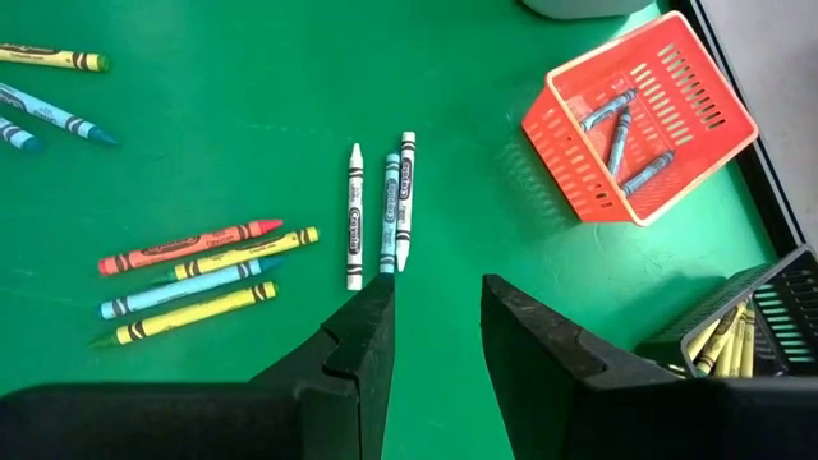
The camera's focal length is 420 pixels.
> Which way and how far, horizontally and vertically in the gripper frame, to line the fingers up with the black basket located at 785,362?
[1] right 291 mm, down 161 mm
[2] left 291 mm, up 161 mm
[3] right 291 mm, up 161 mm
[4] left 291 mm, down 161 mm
[1]
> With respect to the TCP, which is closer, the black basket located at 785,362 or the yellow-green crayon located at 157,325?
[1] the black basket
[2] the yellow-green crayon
[2]
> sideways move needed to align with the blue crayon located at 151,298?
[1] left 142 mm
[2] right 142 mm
[1]
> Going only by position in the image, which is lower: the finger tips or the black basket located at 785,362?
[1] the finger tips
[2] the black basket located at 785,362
[2]
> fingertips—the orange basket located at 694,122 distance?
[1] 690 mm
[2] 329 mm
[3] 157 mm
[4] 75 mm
[2]
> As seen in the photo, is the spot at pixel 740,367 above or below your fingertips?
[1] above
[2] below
[2]
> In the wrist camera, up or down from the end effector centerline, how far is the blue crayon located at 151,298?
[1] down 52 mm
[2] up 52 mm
[1]
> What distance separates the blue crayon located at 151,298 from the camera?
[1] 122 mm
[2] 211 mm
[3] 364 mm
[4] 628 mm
[2]
